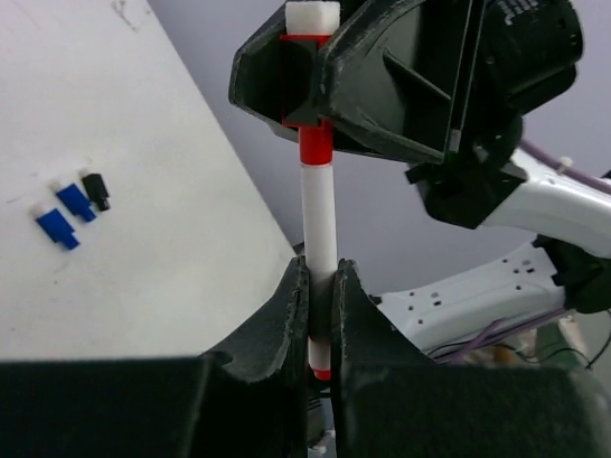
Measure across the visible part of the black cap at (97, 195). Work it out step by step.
True size ~ 3.4 cm
Opposite edges: (89, 174), (104, 210)
Size in pixels = sqrt((104 - 89)**2 + (210 - 174)**2) = 39 px
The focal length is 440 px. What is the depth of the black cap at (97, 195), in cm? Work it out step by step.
Distance from the camera = focal length * true size / size in pixels = 440 * 3.4 / 39 = 38.4 cm
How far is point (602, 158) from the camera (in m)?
0.709
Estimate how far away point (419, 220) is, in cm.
78.4
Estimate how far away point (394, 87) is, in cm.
14.0
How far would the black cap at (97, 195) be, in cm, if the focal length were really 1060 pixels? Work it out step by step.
Distance from the camera = focal length * true size / size in pixels = 1060 * 3.4 / 39 = 92.4 cm
